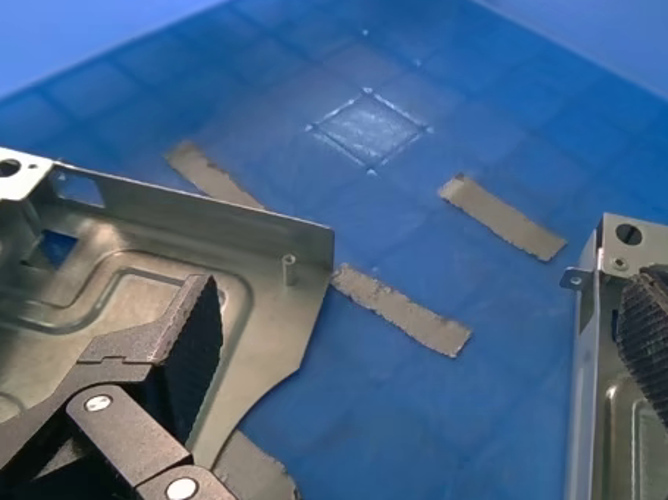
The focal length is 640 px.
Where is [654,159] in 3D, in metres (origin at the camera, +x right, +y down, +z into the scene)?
(0.164, -0.047, 0.315)

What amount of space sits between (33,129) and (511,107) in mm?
238

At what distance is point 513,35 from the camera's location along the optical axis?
1.229 ft

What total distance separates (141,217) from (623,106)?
25.5 cm

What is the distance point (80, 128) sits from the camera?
12.44 inches

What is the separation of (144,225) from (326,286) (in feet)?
0.26

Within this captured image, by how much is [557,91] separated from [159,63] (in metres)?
0.21

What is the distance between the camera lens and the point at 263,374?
23.8 cm

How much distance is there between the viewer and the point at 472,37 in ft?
1.22

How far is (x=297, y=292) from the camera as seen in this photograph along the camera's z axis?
0.26 m

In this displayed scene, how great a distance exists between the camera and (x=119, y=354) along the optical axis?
11.9cm

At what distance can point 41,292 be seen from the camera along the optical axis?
0.811 feet

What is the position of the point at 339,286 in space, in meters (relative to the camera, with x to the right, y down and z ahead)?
(0.003, 0.015, 0.264)

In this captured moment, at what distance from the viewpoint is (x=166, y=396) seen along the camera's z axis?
0.390 ft

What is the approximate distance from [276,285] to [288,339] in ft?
0.08

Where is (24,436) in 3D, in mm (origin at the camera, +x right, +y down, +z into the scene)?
(-46, 28, 98)

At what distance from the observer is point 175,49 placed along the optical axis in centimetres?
35.6
